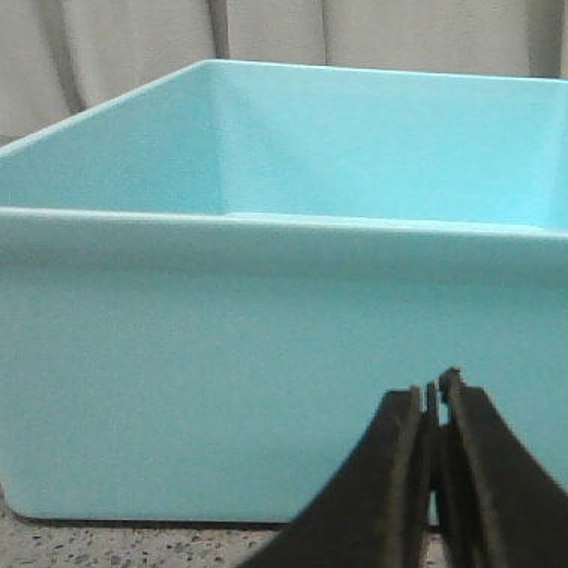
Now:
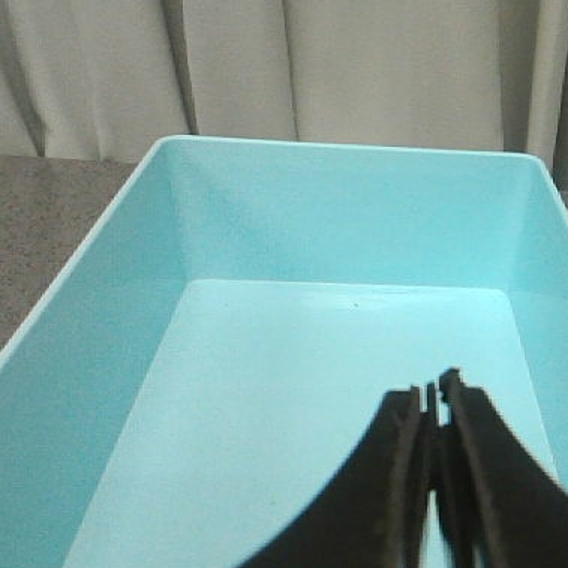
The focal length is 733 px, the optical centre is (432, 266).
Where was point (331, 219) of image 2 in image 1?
[368, 147]
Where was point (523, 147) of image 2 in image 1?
hidden
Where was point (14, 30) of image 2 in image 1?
[63, 9]
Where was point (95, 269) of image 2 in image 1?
[138, 124]
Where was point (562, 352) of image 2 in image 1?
out of view
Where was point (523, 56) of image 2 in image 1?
[552, 30]
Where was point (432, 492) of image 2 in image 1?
on the gripper
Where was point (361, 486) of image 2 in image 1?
on the gripper
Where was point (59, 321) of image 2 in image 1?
[102, 143]
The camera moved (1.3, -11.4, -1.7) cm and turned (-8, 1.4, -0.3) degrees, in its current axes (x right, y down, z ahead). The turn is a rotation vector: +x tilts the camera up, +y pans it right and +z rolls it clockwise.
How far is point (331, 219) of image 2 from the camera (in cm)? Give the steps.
Match in image 1: (368, 147)
Lens distortion: small
With the camera's turn undone = (368, 147) rotated by (8, -1.4, 0.3) degrees = (348, 38)
Parallax in y = 38 - 219 = -181 px
Pixels from centre = 38 - 266 = -228 px
Depth = (focal length × move down - pixels from centre × move ahead) / parallax = (733 × (-11.4) - (-228) × (-1.7)) / (-181) = (-8356.2 - 387.6) / (-181) = -8743.8 / (-181) = 48.3 cm
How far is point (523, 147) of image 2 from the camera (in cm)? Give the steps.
Match in image 1: hidden, so can't triangulate
Estimated depth ≈ 67.8 cm
